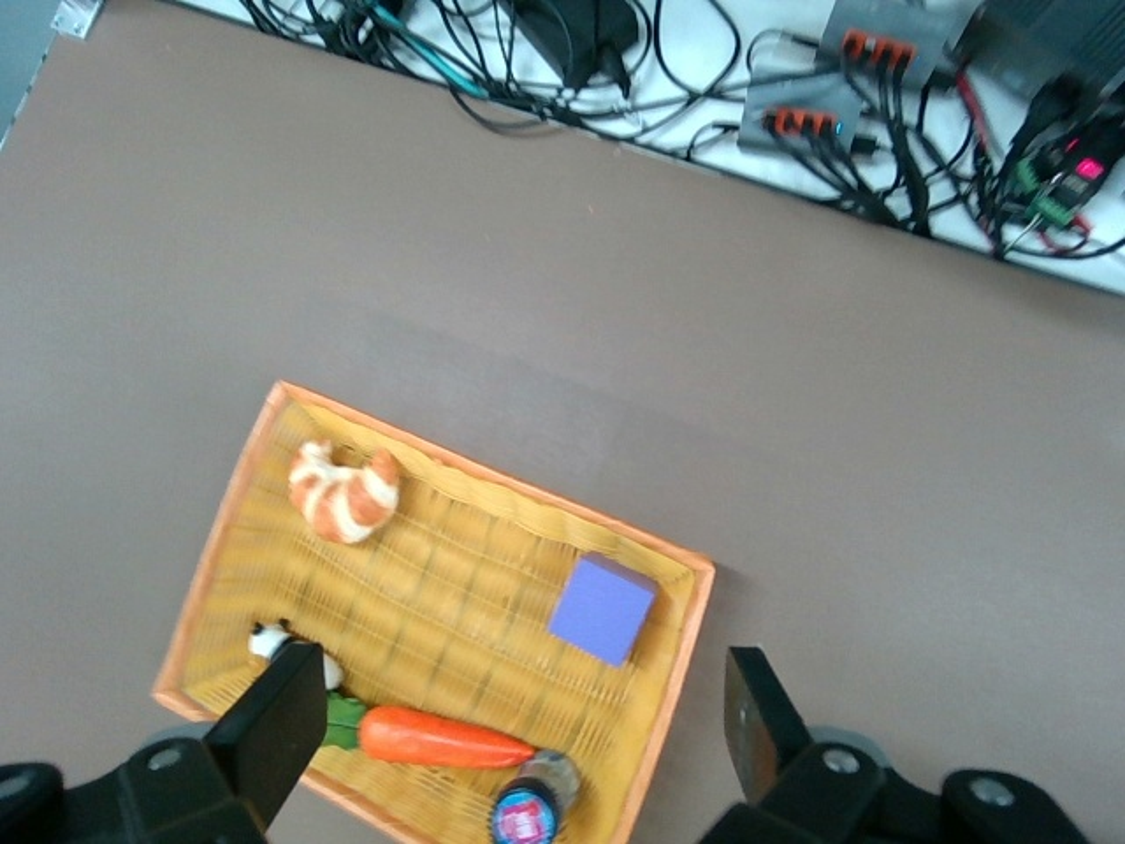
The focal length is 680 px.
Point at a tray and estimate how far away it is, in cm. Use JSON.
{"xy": [229, 545], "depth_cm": 57.5}
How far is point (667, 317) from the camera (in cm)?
58.5
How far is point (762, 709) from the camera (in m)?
0.122
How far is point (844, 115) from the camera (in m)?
0.558
